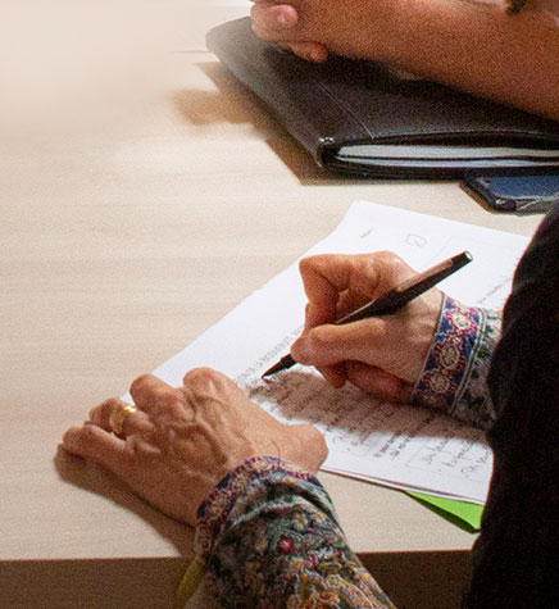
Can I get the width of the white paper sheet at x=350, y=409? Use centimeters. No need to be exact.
around 20 centimeters
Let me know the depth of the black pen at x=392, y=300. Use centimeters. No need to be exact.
around 85 centimeters
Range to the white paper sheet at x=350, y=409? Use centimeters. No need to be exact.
around 83 centimeters
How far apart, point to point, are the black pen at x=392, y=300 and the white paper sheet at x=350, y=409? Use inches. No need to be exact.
around 3 inches
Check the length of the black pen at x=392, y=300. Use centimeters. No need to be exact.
around 14 centimeters
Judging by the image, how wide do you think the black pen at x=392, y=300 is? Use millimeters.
around 10 millimeters
